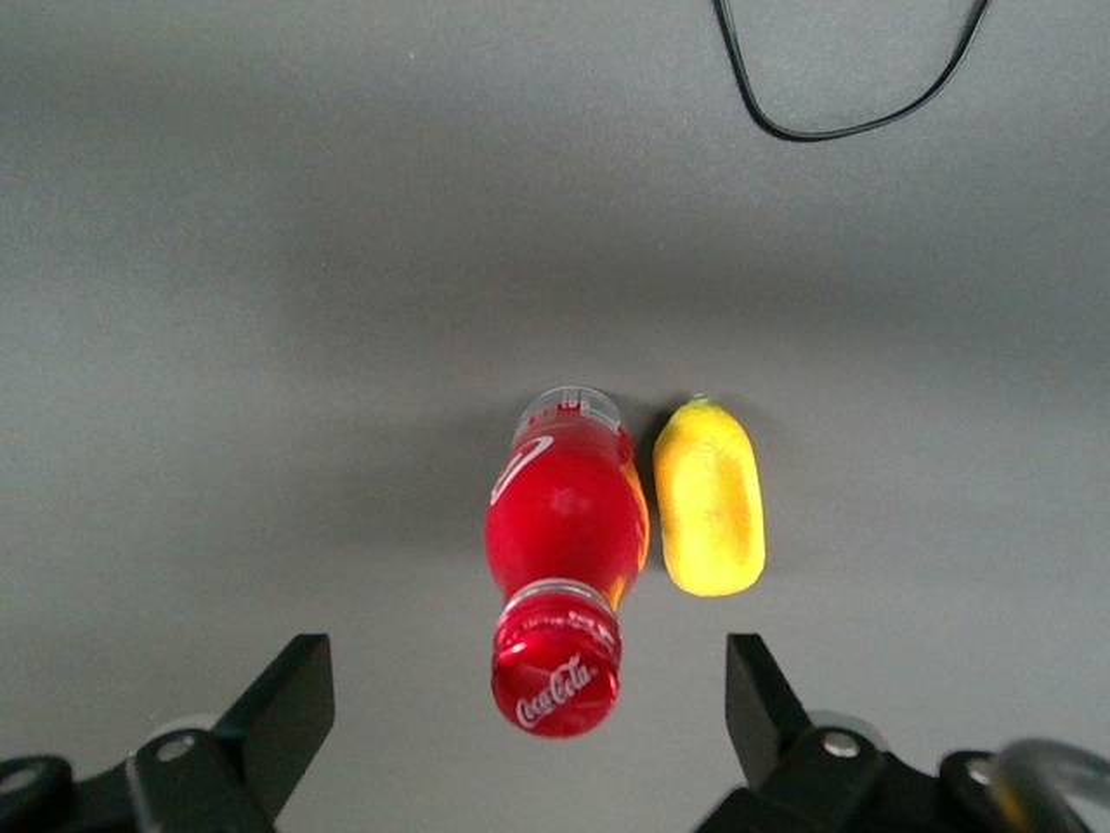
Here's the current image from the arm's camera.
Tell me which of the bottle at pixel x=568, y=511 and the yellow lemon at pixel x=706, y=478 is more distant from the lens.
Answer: yellow lemon
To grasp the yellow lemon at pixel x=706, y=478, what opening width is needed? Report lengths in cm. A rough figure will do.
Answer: 4
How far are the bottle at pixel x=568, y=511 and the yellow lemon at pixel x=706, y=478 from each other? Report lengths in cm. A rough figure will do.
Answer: 10
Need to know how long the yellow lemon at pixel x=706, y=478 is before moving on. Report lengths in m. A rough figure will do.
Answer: 0.08
